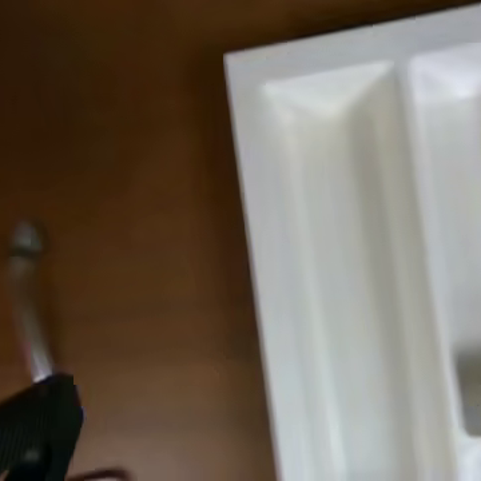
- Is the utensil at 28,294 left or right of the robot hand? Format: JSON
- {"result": "left"}
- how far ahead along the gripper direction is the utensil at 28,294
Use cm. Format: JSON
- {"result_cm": 19.0}
